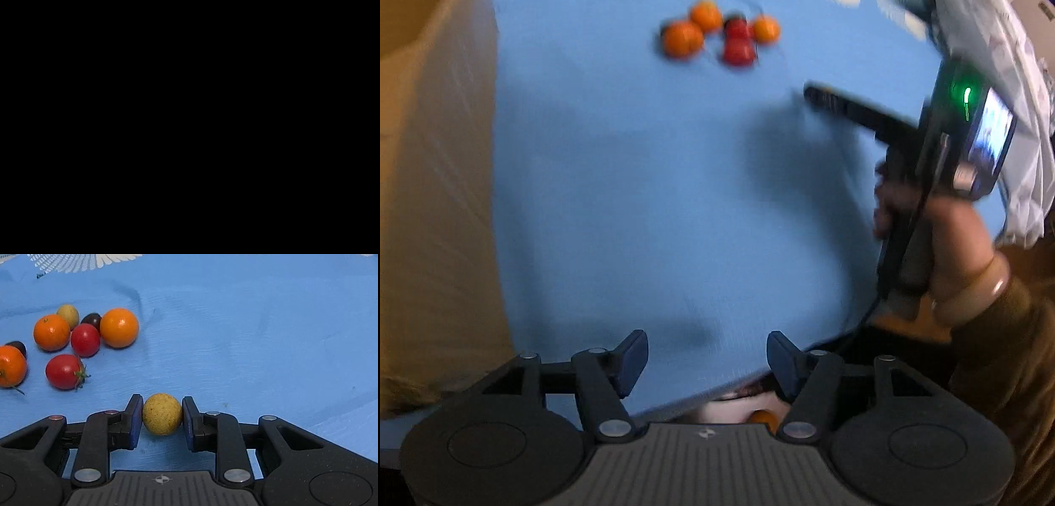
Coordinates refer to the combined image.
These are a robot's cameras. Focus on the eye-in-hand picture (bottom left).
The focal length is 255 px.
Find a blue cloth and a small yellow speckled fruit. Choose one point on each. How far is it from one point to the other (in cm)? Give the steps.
Blue cloth: pixel (267, 335), depth ≈ 24.2 cm
Small yellow speckled fruit: pixel (162, 418), depth ≈ 12.9 cm
Difference across the image ≈ 11.5 cm
Depth difference = 24.2 - 12.9 = 11.3 cm
Distance = √(difference across the image² + depth difference²) = √(11.5² + 11.3²) = 16.1 cm
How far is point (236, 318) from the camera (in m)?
0.266
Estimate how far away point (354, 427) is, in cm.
14.6
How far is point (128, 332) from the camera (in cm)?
23.1
